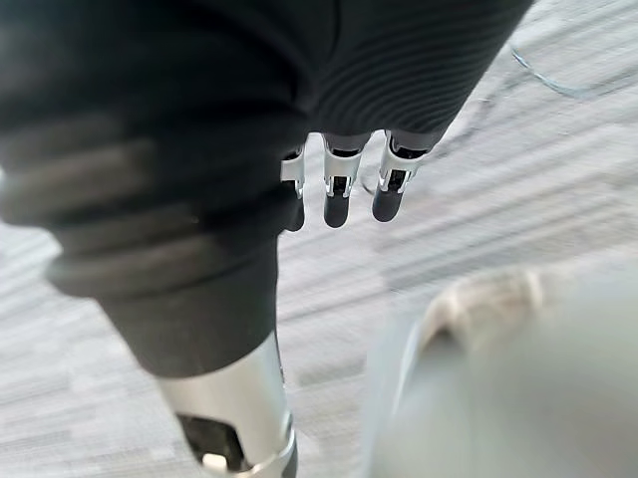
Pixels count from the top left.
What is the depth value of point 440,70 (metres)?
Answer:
0.072 metres
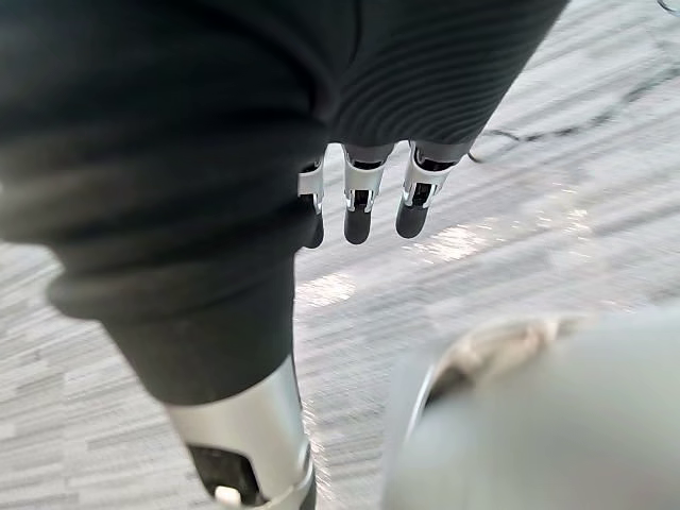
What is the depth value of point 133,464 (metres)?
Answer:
0.662 metres
